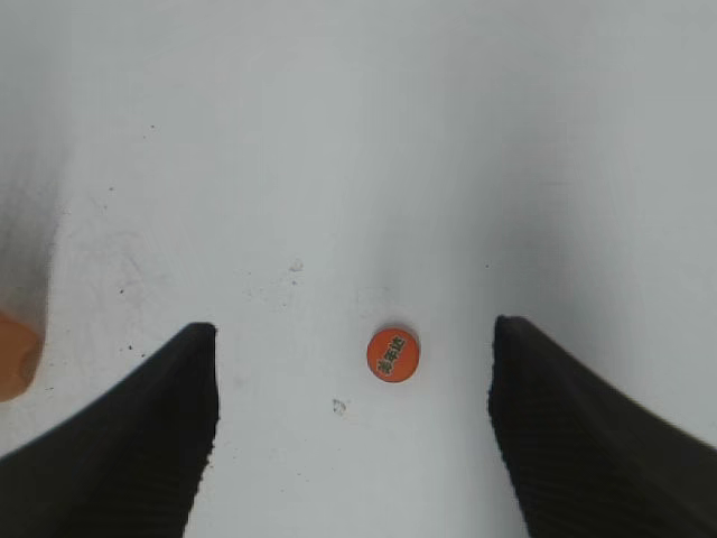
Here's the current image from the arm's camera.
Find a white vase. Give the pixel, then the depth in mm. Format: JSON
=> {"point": null, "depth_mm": null}
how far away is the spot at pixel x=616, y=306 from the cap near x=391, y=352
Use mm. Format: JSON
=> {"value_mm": 124}
